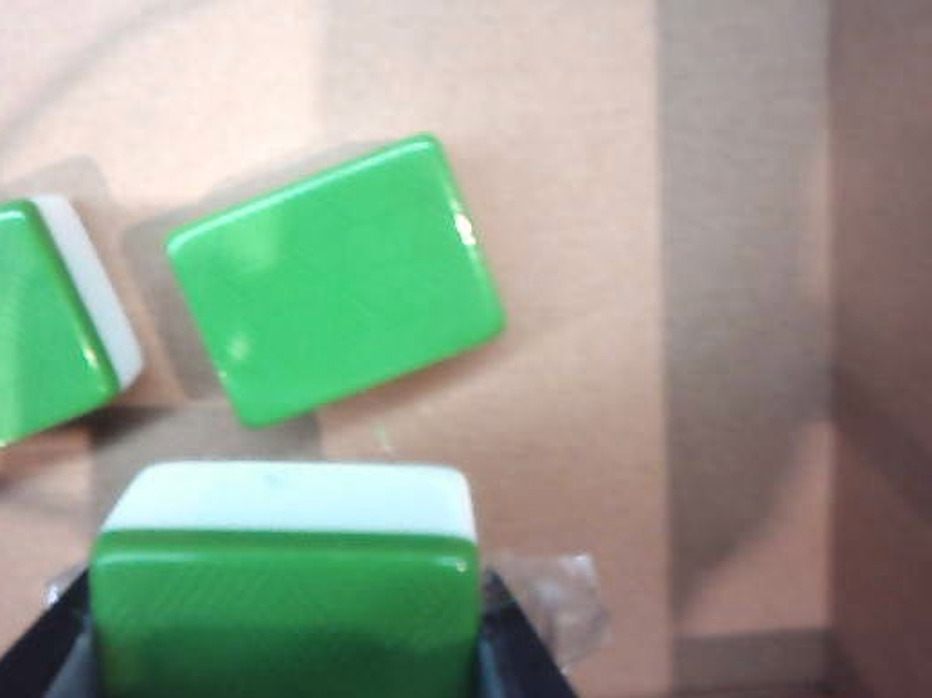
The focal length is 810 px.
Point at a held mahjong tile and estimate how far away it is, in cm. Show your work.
Location: (286, 581)
Edge pixels: (90, 582), (479, 582)
Span in pixels = 479 - 90 = 389 px
Real span: about 4.0 cm
Distance from the camera = focal length * real span / span in pixels = 810 * 4.0 / 389 = 8.3 cm
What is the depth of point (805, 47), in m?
0.14
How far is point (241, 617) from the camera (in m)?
0.09
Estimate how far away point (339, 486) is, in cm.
9.5
